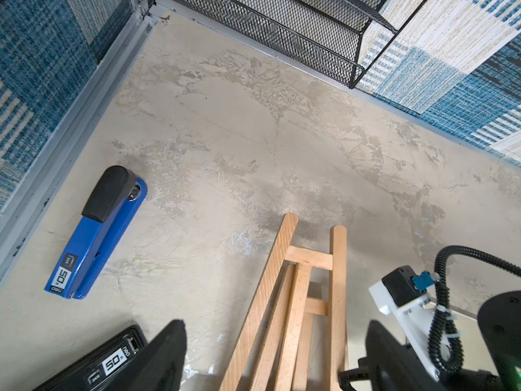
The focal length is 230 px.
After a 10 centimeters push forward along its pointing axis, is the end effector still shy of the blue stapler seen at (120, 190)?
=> Yes.
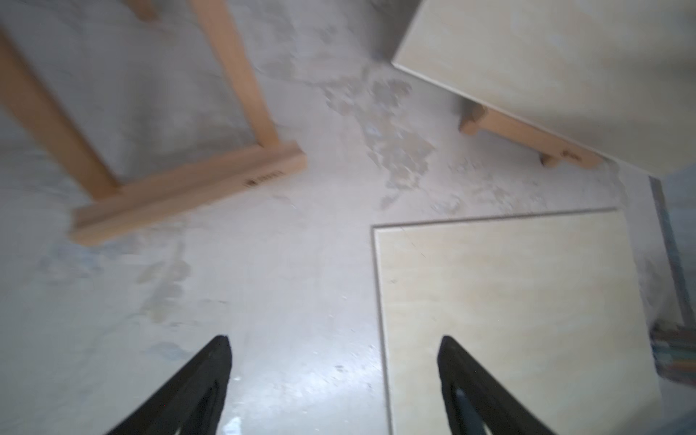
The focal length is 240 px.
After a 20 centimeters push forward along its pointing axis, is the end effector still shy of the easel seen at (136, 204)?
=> No.
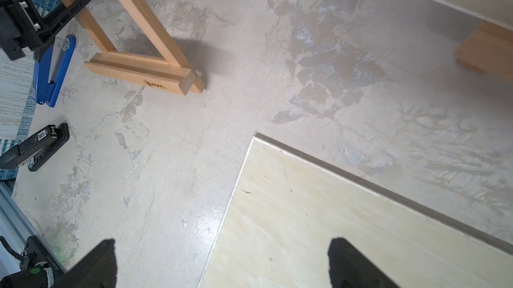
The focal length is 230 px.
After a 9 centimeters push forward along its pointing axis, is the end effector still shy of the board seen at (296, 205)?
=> Yes.
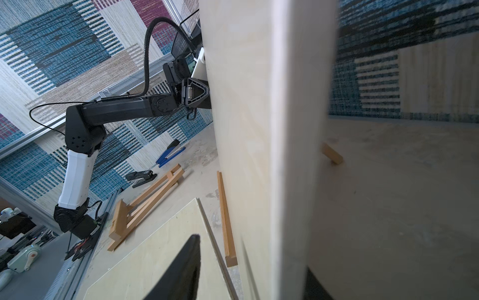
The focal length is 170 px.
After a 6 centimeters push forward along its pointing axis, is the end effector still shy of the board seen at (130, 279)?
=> Yes.
